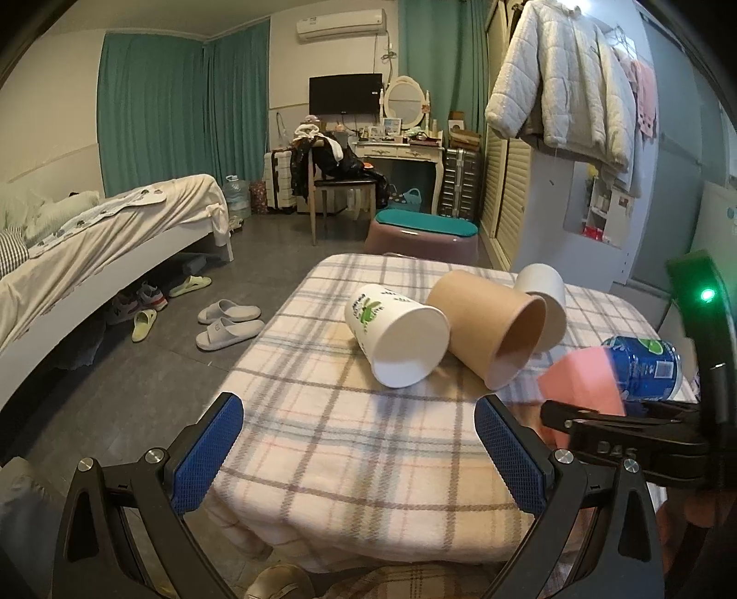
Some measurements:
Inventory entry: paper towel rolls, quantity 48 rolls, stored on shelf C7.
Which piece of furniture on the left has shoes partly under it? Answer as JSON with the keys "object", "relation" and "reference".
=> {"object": "shoes", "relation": "under", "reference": "bed"}
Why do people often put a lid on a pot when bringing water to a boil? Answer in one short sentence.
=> A lid traps heat so the water boils faster.
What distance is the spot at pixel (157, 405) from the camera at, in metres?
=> 0.77
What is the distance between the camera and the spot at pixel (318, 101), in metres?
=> 2.20
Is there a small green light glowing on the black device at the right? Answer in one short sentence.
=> Yes, a small green light is glowing on it.
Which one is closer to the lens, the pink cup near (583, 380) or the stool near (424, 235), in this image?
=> pink cup
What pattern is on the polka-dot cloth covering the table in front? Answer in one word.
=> Plaid
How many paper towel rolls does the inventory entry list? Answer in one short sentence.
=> The entry lists 48 rolls.
